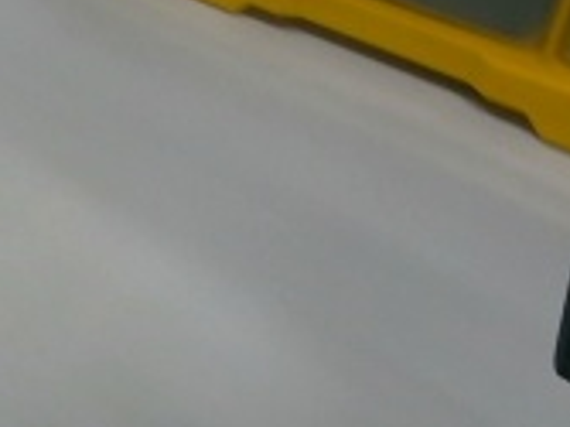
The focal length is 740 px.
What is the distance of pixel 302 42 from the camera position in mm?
327

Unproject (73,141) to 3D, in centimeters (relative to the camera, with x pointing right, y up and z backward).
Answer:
(-8.0, 2.7, -27.2)

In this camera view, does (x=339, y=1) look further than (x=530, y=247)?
Yes

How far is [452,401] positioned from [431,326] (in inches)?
0.97

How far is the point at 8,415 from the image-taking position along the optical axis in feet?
0.637

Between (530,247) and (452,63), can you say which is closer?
(530,247)

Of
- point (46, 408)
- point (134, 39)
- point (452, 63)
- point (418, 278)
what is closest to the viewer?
point (46, 408)

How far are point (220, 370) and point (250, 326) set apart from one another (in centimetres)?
1.8

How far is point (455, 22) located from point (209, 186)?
0.114 meters

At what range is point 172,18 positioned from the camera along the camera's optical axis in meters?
0.335

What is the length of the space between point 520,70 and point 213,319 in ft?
0.475

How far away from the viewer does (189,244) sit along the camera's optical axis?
0.242m

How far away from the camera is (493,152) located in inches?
11.19

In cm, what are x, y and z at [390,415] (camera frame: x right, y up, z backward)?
(2.7, -5.4, -20.6)

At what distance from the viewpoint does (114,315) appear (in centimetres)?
22.0

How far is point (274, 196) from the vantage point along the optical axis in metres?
0.260

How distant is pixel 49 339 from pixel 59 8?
0.187 meters

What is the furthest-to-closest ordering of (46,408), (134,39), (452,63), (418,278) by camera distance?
(134,39) > (452,63) > (418,278) > (46,408)

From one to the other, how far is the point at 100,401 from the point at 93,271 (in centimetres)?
4.7

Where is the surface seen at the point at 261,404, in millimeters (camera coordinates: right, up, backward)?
(-7, -52, -204)

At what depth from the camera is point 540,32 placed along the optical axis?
27.7cm

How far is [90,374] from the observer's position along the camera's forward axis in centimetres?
20.5
